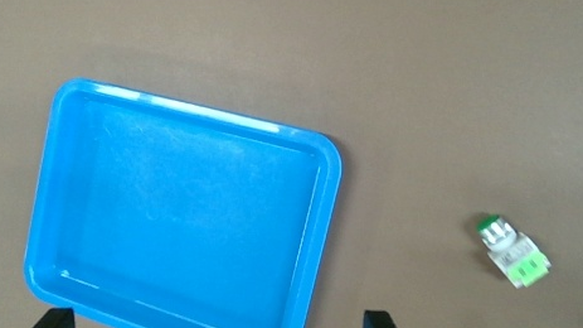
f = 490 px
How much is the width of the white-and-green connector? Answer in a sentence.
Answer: The physical width of the white-and-green connector comes out to 37 mm.
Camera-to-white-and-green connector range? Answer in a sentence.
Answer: Relative to the camera, the white-and-green connector sits at a depth of 436 mm.
